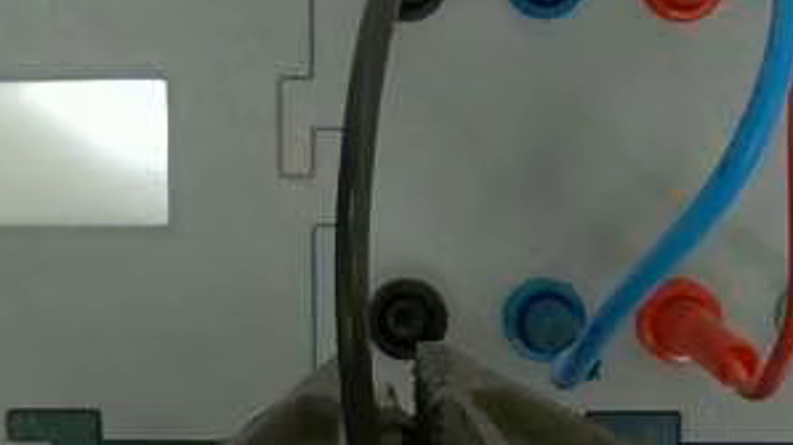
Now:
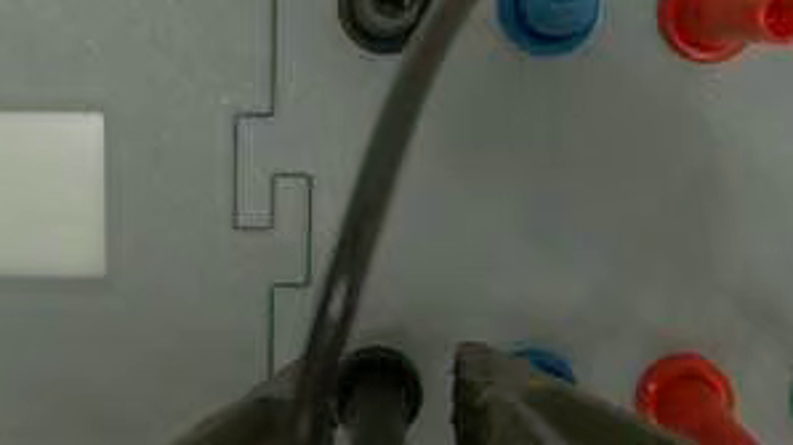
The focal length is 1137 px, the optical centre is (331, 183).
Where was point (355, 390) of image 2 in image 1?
[388, 316]
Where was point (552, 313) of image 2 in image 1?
[558, 245]
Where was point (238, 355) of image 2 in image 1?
[284, 290]
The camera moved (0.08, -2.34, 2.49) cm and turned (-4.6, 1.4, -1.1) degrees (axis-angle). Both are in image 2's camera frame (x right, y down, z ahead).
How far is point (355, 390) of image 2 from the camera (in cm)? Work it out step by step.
Same point in image 1: (388, 316)
Lens distortion: small
Corrected for the turn = (388, 316) rotated by (4.6, -1.4, 1.1) degrees = (358, 225)
Shift in y = 225 - 390 = -165 px
Pixels from centre = 225 - 183 = 42 px
Depth = (focal length × move down - pixels from centre × move ahead) / shift = (1137 × (-2.34) - 42 × 2.49) / (-165) = (-2660.58 - 104.58) / (-165) = -2765.16 / (-165) = 16.8 cm
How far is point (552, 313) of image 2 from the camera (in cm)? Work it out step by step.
Same point in image 1: (558, 245)
Lens distortion: small
Corrected for the turn = (558, 245) rotated by (4.6, -1.4, 1.1) degrees = (529, 158)
Shift in y = 158 - 313 = -155 px
Pixels from centre = 158 - 183 = -25 px
Depth = (focal length × move down - pixels from centre × move ahead) / shift = (1137 × (-2.34) - (-25) × 2.49) / (-155) = (-2660.58 - (-62.25)) / (-155) = -2598.33 / (-155) = 16.8 cm
